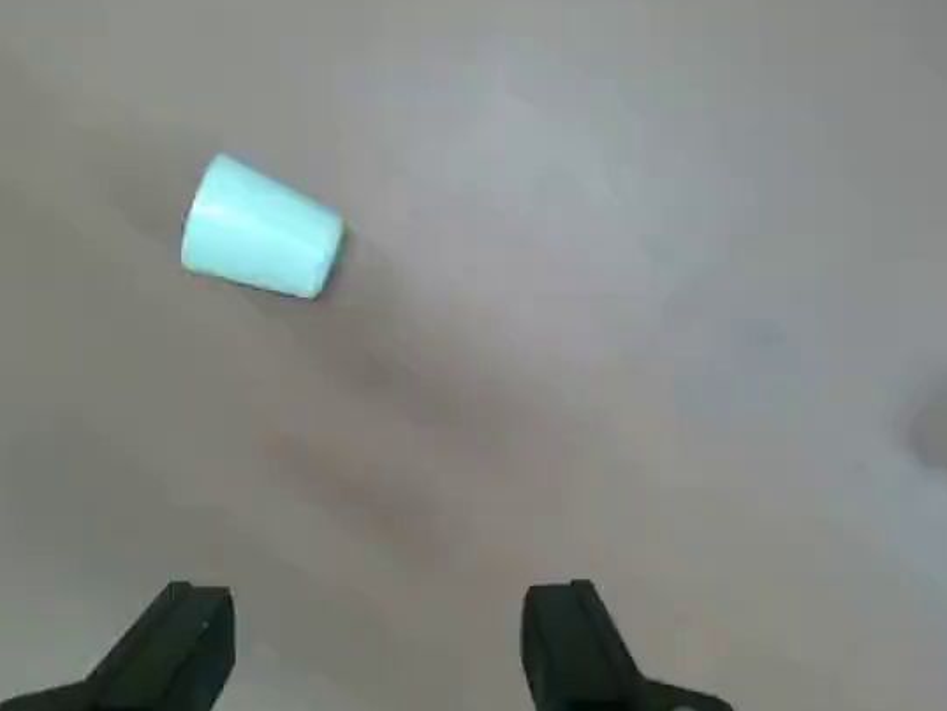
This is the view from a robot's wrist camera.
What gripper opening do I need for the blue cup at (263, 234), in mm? That'd be about 87 millimetres.
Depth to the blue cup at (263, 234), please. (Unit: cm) It's roughly 40.5 centimetres from the lens.
